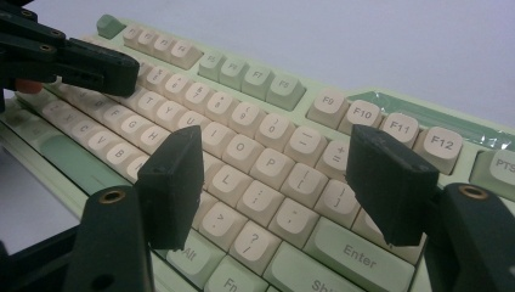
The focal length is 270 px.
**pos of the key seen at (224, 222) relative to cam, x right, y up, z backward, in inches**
[-0.6, -1.4, -4.8]

